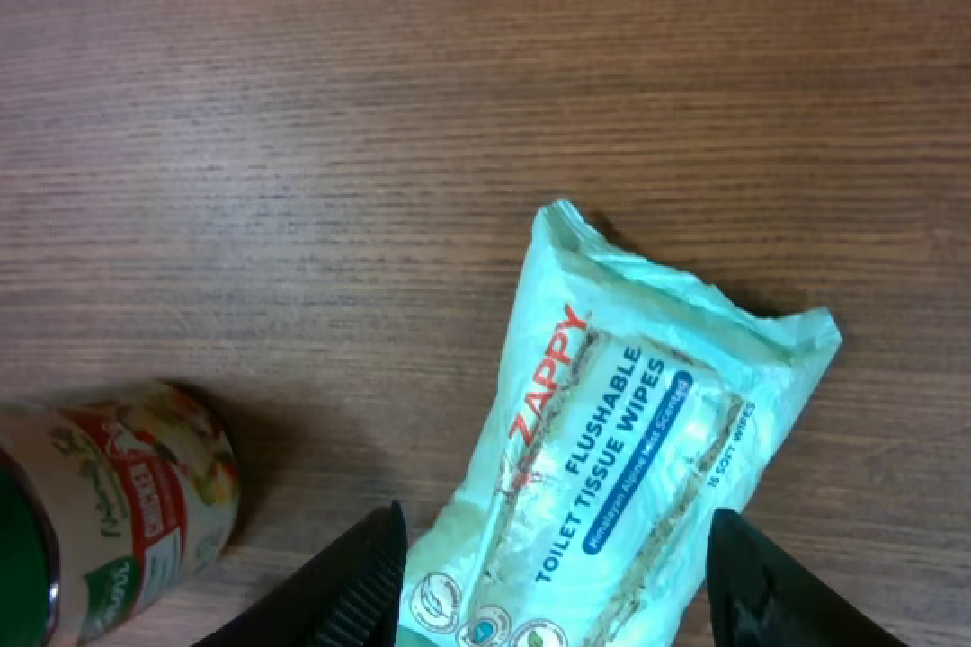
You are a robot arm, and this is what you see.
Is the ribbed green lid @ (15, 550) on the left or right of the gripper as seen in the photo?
Left.

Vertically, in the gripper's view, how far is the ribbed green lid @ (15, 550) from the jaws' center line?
Down by 16 millimetres.

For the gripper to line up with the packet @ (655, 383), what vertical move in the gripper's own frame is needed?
Up by 4 millimetres.

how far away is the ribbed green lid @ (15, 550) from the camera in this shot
Approx. 112 millimetres.

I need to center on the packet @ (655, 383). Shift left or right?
Right.

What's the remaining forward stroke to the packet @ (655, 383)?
Approx. 42 millimetres.

